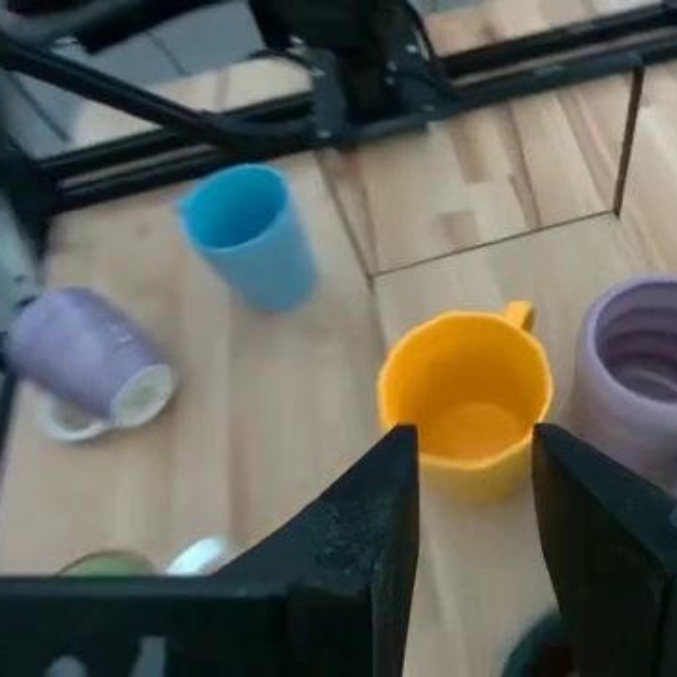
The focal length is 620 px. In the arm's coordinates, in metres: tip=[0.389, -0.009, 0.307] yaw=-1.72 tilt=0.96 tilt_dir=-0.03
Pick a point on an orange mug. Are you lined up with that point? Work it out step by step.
Orange mug: pixel (467, 399)
Spot straight below the gripper: (528, 659)
Offset right in the picture: about -0.026 m
Offset up in the picture: about 0.145 m
Picture right, in the arm's axes = (cos(yaw), sin(yaw)) = (cos(-1.72), sin(-1.72)) = (-0.149, -0.989)
Picture up, in the arm's axes = (-sin(yaw), cos(yaw)) = (0.989, -0.149)
Move = offset right * picture right + offset up * picture up = -0.026 * (-0.149, -0.989) + 0.145 * (0.989, -0.149) = (0.147, 0.004) m
Goal = tip + move = (0.389, -0.009) + (0.147, 0.004) = (0.536, -0.005) m
Length of the move = sqrt(0.147^2 + 0.004^2) = 0.147 m
Lined up (within 0.02 m)? 0.147 >= 0.02, so no
